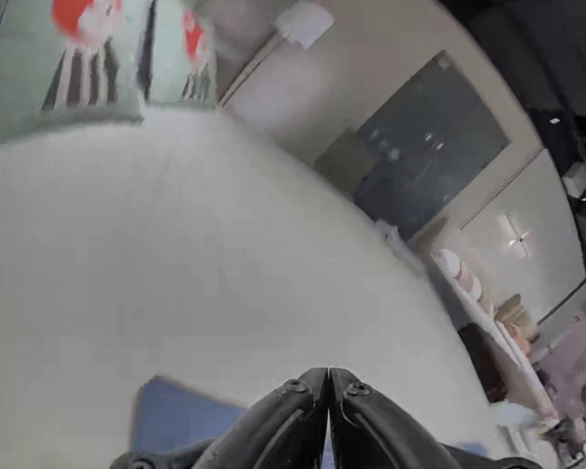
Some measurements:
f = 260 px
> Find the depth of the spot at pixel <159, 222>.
35.5 cm
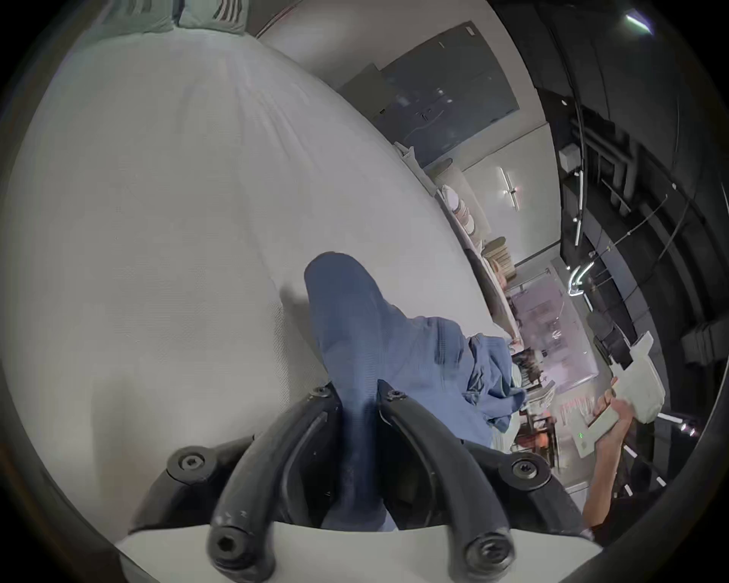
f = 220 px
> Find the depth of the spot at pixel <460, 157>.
255.7 cm
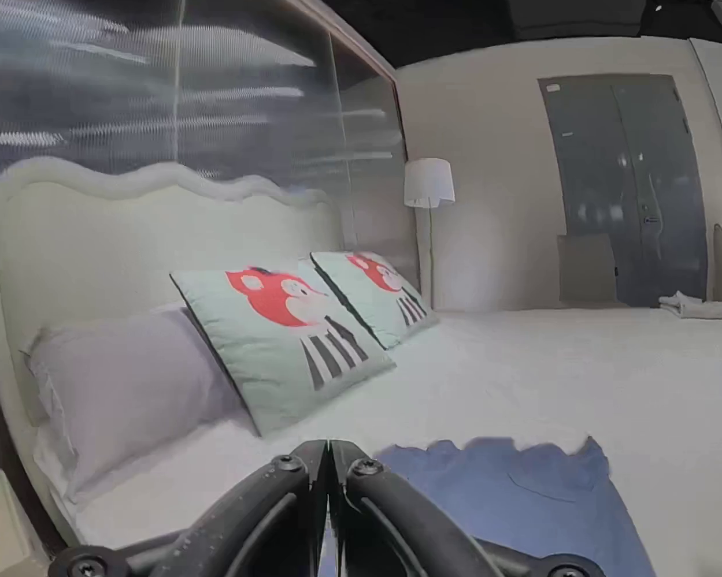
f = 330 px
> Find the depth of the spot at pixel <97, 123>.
65.9 cm
